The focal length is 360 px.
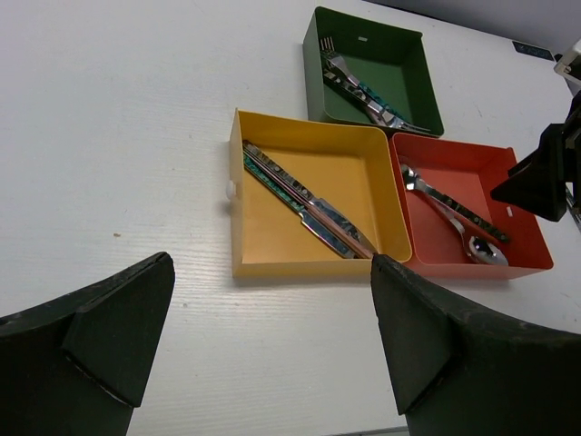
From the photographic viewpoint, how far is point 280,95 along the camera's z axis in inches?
20.27

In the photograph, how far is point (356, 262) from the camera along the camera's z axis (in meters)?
0.389

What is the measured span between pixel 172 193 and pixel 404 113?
1.264ft

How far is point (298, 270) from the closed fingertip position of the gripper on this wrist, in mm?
250

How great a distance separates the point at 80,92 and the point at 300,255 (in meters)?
0.333

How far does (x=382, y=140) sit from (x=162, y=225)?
0.294 metres

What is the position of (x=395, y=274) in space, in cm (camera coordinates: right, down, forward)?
(3.6, 1.7, 11.6)

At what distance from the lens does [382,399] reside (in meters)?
0.389

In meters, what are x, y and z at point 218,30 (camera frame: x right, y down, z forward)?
(-0.098, -0.286, 0.531)

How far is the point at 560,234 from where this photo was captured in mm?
565

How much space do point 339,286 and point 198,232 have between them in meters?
0.178

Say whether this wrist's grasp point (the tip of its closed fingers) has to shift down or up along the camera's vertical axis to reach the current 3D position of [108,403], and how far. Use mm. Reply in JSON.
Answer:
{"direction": "down", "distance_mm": 33}

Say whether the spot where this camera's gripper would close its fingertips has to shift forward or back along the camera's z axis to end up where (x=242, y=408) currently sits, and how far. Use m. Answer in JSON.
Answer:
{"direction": "forward", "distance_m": 0.199}

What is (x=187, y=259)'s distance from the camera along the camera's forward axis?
15.30 inches

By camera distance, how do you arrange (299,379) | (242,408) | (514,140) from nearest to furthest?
1. (242,408)
2. (299,379)
3. (514,140)

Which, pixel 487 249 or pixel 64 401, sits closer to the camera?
pixel 64 401

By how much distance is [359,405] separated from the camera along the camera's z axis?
380mm

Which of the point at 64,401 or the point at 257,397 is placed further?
the point at 257,397

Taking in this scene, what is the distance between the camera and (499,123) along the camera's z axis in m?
0.636

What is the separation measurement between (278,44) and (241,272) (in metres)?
0.374

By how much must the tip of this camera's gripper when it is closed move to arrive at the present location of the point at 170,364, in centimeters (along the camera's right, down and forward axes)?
(-10.5, 12.3, 19.6)

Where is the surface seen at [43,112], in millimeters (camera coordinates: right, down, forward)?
(-279, -127, 408)

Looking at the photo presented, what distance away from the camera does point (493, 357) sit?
6.0 centimetres

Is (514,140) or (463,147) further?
(514,140)

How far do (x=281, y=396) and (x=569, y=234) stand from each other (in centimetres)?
53.3

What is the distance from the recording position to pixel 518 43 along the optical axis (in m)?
0.769

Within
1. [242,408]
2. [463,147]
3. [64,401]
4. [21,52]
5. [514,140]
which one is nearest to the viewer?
[64,401]
